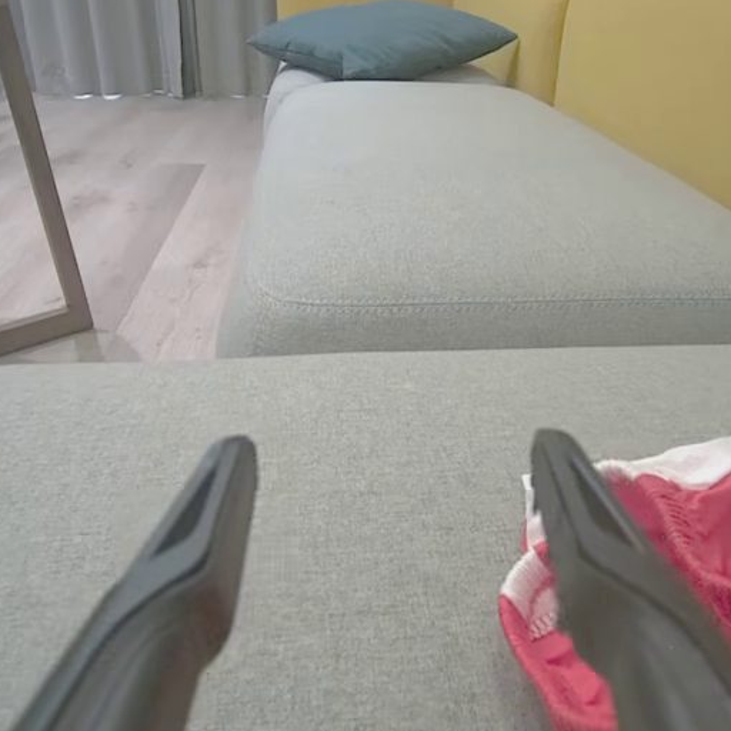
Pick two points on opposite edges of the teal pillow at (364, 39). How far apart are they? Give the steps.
Physical size ≈ 64.1 cm
Edge pixels: (250, 39), (514, 39)
Size in the image = 514 - 250 = 264 px
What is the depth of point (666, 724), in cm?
6.5
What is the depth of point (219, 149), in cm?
246.0
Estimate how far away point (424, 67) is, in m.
1.58
